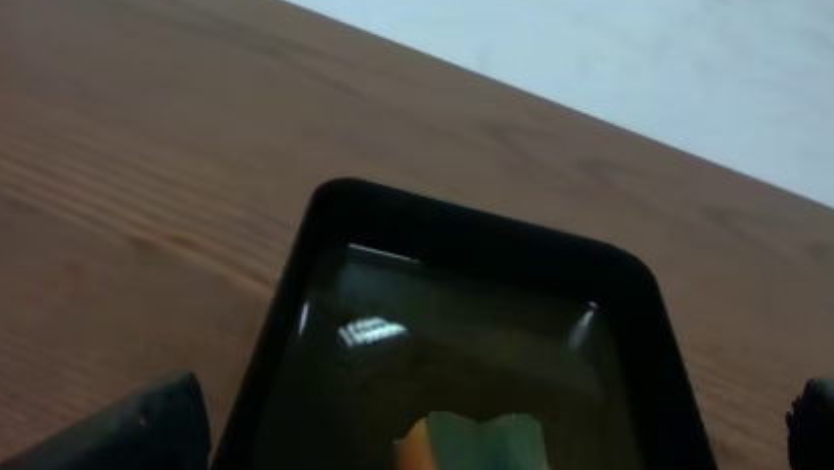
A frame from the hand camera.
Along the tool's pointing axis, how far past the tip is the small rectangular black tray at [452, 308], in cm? Approx. 21 centimetres.
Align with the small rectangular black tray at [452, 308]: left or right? Left.
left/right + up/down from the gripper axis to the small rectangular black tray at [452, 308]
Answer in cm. 3 centimetres to the left / 14 centimetres down.
